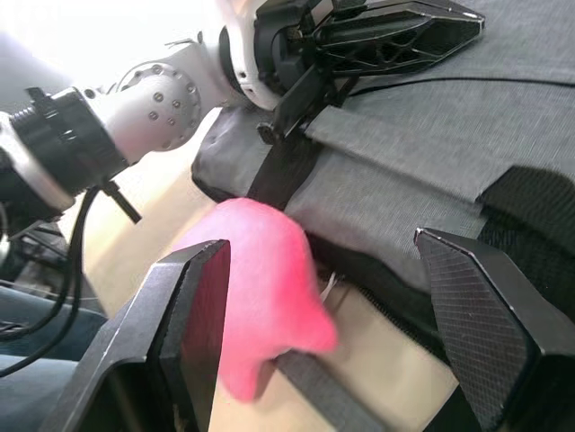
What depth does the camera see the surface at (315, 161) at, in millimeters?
192 mm.
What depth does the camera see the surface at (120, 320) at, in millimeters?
63 mm.
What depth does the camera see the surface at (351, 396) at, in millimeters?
167 mm.
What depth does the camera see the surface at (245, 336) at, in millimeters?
149 mm.
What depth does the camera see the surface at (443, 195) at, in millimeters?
135 mm.
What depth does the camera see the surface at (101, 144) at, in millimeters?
207 mm.
